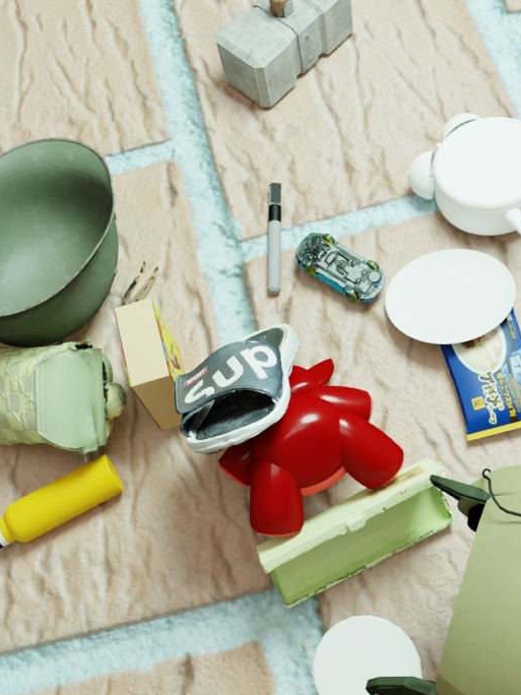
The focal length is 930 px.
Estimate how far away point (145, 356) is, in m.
0.94
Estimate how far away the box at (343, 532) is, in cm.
87.0
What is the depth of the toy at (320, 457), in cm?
91.2
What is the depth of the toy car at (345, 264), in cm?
102.7
